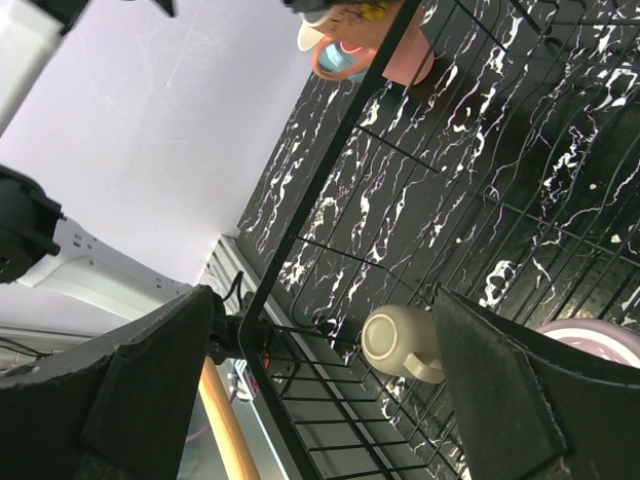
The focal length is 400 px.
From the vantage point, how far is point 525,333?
0.314 ft

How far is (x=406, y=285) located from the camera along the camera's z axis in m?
0.446

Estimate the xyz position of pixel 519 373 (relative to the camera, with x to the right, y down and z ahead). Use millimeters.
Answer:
(41, 27, 81)

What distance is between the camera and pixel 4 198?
35.7cm

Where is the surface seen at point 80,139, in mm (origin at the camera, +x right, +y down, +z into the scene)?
(-397, -167, 665)

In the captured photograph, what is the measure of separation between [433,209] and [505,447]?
0.377 m

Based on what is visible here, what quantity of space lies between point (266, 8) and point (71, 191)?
1.529ft

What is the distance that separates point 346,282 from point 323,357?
0.334 ft

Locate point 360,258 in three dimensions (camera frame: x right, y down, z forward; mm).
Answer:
(51, 24, 515)

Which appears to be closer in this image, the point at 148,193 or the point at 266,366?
the point at 266,366

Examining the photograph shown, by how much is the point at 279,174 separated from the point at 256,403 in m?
0.391

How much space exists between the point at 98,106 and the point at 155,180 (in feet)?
0.501

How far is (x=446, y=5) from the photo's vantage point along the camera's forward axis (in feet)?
1.704

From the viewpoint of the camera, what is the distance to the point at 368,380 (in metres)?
0.451

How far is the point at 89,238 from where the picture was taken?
0.424 meters

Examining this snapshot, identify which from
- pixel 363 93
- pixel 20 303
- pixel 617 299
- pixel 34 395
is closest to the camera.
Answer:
pixel 34 395

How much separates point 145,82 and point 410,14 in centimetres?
50.6

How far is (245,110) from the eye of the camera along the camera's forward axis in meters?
0.763

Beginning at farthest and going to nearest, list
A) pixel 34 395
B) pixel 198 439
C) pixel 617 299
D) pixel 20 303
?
pixel 20 303 > pixel 198 439 > pixel 617 299 > pixel 34 395

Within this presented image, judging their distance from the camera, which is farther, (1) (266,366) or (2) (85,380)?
(1) (266,366)

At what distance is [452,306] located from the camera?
0.406 feet

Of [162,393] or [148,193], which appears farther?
[148,193]

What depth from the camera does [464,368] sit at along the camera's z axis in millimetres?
112
